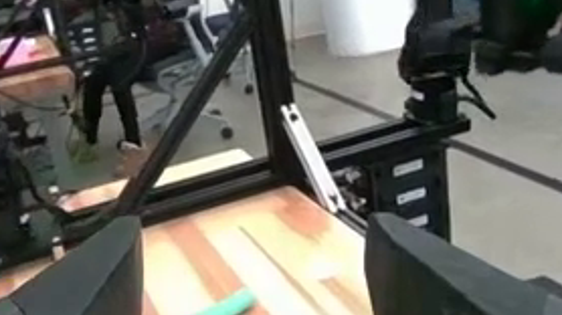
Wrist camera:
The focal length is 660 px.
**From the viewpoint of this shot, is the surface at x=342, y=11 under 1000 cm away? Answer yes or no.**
Yes.

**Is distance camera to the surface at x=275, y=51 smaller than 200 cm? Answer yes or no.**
Yes.

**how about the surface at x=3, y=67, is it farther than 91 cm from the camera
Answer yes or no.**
Yes.

